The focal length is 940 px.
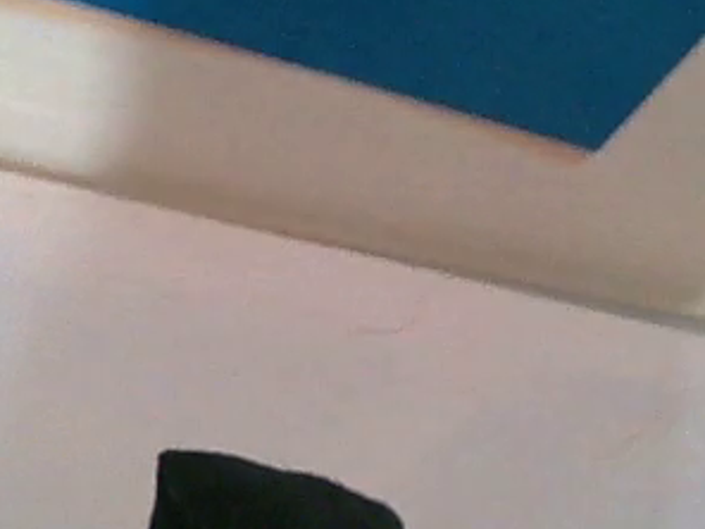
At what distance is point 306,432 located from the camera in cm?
55.7

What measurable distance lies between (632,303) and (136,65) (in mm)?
485

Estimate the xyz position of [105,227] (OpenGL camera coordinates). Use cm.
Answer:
(-15.4, 2.3, -57.8)

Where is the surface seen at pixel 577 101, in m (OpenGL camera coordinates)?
(0.146, 0.106, -0.616)

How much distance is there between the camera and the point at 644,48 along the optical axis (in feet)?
1.932

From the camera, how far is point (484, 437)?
2.047ft

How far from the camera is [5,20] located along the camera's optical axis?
19.55 inches

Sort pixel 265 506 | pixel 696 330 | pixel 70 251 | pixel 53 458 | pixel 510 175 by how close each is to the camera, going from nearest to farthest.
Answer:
pixel 265 506, pixel 53 458, pixel 70 251, pixel 510 175, pixel 696 330

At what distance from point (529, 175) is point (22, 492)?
0.397m

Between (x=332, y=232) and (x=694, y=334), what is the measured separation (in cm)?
34.4

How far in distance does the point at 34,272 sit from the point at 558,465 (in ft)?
1.195

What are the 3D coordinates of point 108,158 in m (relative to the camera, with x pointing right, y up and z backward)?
(-0.156, 0.068, -0.589)

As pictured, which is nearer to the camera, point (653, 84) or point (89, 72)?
point (89, 72)

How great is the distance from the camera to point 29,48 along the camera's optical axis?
51.5cm

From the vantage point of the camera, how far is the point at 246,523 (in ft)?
0.278

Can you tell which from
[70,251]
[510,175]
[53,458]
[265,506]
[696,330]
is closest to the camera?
[265,506]

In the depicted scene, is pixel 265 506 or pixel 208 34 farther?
pixel 208 34

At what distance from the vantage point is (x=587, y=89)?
60.7cm

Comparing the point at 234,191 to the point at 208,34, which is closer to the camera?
the point at 208,34

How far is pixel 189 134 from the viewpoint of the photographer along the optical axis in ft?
1.916

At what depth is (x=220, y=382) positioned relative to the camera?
1.802 feet

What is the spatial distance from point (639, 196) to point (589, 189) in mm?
43

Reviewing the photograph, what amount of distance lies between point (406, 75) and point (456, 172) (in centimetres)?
10.2
